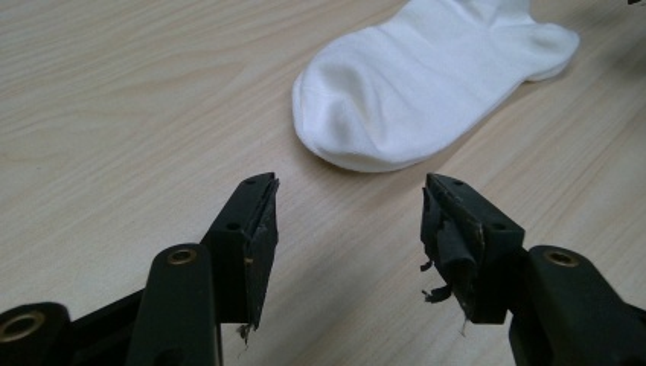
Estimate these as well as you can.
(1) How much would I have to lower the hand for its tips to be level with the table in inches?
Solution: 1 inch
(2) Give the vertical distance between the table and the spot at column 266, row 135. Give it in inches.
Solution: 0 inches
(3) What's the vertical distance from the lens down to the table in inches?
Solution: 5 inches
